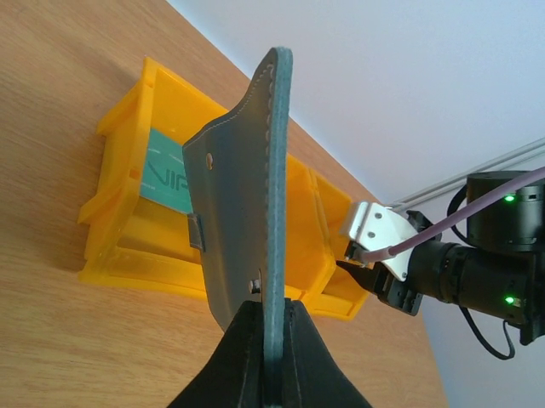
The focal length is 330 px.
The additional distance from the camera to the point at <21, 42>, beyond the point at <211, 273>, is 10 centimetres.
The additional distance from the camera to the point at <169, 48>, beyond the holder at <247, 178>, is 34 centimetres.
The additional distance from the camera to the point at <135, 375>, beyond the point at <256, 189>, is 14 centimetres.
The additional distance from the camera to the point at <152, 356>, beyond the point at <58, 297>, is 3 centimetres.
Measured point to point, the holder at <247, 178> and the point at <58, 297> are 19 centimetres apart.
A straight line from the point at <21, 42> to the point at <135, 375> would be 29 centimetres long.
